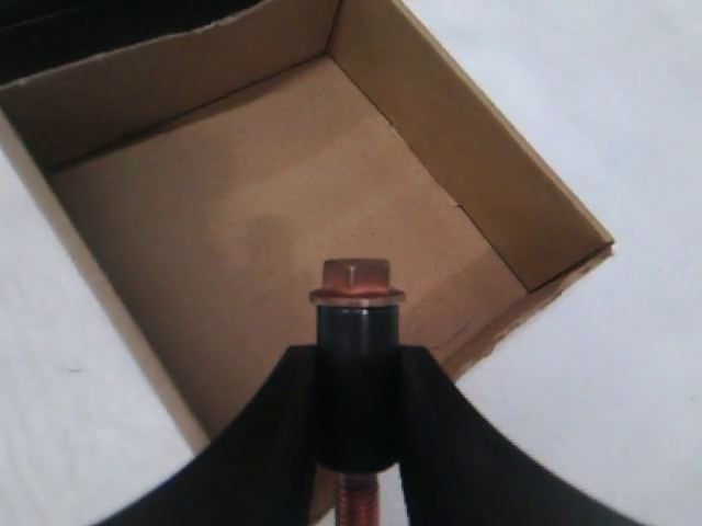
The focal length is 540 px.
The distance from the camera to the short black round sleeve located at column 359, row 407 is 0.11 m.
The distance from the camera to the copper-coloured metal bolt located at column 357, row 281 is 0.11 m.
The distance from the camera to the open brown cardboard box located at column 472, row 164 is 0.21 m.
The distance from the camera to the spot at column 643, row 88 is 0.29 m.
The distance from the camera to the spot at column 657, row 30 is 0.31 m.
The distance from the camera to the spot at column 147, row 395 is 0.17 m.
